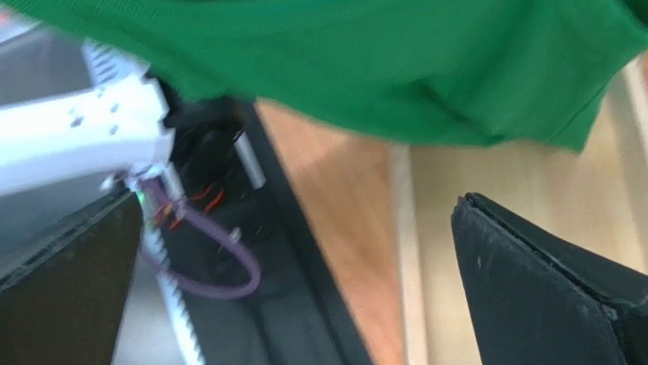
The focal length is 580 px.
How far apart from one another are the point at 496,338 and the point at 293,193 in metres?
0.464

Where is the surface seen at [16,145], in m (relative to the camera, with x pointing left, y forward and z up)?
(0.217, 0.393, 0.026)

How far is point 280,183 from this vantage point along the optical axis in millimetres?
585

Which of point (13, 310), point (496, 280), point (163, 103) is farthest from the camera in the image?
point (163, 103)

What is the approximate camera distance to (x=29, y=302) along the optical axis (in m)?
0.091

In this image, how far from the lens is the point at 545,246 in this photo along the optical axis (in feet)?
0.347

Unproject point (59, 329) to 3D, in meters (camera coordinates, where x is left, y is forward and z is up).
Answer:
(0.047, 0.102, -0.026)

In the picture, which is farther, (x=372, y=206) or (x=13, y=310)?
(x=372, y=206)

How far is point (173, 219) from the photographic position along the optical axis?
57.2 centimetres

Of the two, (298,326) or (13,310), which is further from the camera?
(298,326)

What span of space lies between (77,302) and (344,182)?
47.6 cm

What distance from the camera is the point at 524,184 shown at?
1.850ft

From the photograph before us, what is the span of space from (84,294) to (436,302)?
0.454 m

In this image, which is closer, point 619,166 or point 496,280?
point 496,280

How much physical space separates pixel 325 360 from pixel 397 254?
11.6cm

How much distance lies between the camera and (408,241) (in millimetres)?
506

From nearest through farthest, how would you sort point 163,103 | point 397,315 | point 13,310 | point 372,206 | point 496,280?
point 13,310
point 496,280
point 163,103
point 397,315
point 372,206

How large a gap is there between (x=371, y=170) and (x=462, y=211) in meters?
0.438

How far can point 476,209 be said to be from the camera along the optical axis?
5.26 inches

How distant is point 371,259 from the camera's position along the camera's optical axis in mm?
554

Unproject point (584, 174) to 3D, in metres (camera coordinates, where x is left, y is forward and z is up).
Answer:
(-0.249, 0.563, 0.009)

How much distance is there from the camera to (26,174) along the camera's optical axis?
0.403m

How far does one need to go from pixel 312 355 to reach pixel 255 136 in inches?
8.86
